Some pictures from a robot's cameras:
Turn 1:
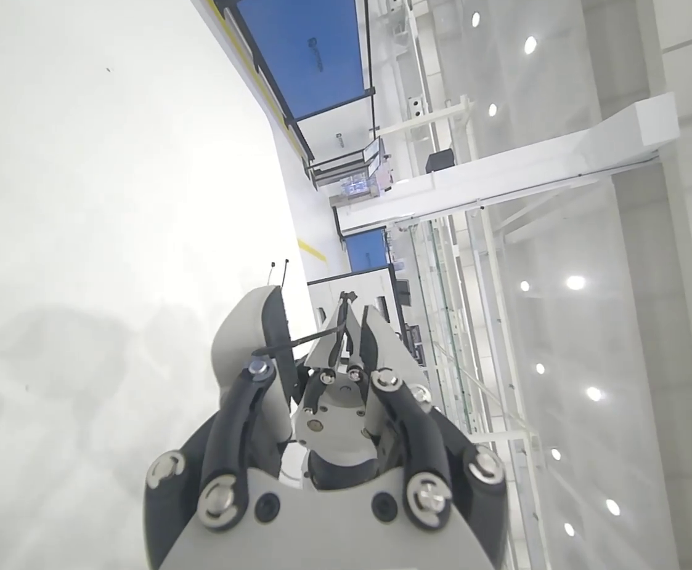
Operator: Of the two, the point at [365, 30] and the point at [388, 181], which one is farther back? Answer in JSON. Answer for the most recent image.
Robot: {"result": "point at [388, 181]"}
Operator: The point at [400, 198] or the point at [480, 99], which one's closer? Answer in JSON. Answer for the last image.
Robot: {"result": "point at [400, 198]"}
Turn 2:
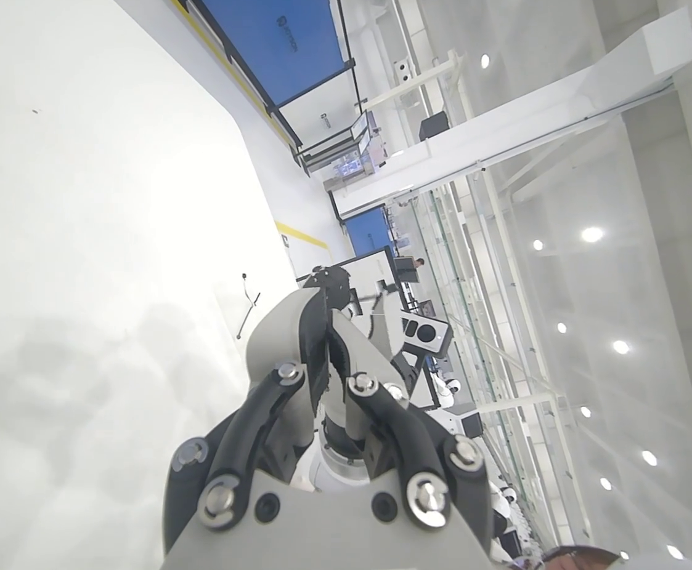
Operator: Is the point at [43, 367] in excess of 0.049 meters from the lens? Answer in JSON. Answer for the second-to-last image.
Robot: {"result": true}
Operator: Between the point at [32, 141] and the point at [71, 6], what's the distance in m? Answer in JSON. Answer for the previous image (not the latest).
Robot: {"result_m": 0.11}
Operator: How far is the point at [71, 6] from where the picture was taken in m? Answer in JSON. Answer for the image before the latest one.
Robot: {"result_m": 0.18}
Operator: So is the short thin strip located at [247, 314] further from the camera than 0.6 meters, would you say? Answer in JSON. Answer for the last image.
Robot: {"result": false}
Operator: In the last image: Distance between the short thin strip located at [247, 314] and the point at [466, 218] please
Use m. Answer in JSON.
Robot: {"result_m": 4.51}
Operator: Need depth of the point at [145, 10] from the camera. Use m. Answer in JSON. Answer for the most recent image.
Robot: {"result_m": 1.27}
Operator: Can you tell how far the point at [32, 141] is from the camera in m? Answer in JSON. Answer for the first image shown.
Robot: {"result_m": 0.14}
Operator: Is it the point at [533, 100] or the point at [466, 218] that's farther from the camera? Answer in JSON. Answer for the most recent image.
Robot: {"result": "point at [466, 218]"}
